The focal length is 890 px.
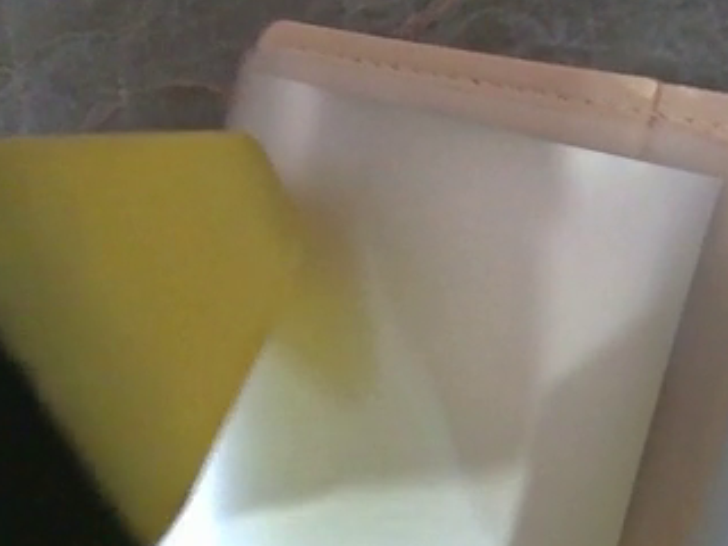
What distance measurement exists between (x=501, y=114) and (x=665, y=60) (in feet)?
0.070

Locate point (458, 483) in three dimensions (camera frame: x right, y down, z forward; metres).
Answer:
(0.012, 0.026, 0.110)

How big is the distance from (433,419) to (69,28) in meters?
0.104

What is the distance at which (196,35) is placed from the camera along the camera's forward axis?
0.149m

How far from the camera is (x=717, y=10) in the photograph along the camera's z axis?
95mm

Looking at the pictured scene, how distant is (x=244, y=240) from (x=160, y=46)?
0.074 m

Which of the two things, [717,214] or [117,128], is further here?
[117,128]

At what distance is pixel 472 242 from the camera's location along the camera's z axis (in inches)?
4.39

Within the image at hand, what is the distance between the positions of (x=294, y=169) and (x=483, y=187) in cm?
3.3

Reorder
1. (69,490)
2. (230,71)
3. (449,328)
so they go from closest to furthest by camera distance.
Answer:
(69,490)
(449,328)
(230,71)

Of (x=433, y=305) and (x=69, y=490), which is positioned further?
(x=433, y=305)

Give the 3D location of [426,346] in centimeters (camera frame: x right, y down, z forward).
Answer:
(0.8, 1.0, 11.5)

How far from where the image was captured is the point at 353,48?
0.127 meters

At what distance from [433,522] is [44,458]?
5.6 cm

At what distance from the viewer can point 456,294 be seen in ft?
0.368

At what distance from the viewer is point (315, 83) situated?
132 mm

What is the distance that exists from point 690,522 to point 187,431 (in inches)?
2.09

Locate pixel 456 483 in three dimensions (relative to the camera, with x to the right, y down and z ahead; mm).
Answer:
(12, 27, 110)

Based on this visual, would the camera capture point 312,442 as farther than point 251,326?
Yes

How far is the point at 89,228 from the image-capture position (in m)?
0.075

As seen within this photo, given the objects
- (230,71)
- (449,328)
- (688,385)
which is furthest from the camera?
(230,71)

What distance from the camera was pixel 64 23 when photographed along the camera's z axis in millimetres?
172

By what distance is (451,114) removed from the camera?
4.56 inches
